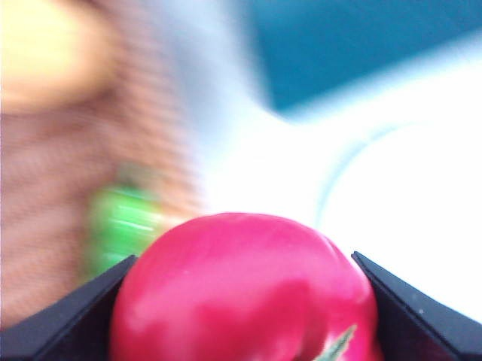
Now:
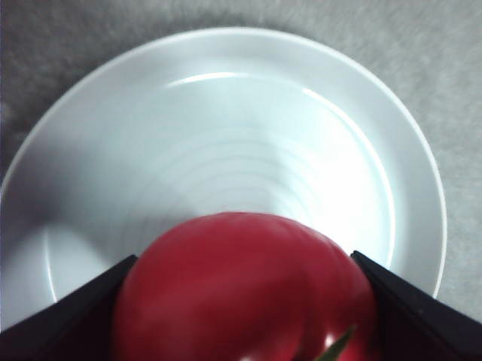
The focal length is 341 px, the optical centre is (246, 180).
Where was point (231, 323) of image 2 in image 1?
moved
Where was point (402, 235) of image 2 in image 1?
out of view
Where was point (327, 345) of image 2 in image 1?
moved
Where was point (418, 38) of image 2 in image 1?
out of view
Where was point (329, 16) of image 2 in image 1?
out of view
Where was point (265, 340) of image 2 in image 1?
moved
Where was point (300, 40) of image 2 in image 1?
out of view
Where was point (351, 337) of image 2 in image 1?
on the gripper
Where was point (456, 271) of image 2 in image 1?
out of view
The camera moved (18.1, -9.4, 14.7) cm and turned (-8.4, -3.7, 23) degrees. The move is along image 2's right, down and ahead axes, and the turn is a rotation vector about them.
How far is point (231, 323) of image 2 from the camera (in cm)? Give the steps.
Match in image 1: it moved, so can't triangulate
Depth by eye ~ 7.2 cm
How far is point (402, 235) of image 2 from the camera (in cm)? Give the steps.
Match in image 1: out of view, so can't triangulate
Depth by eye ~ 16.5 cm
